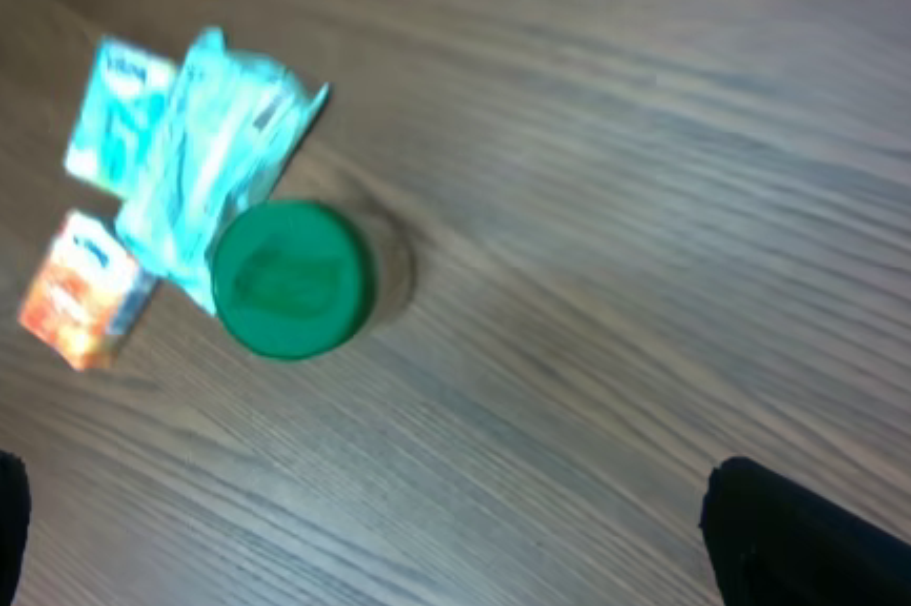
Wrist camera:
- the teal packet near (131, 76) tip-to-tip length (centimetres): 7.6
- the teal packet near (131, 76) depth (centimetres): 35.5
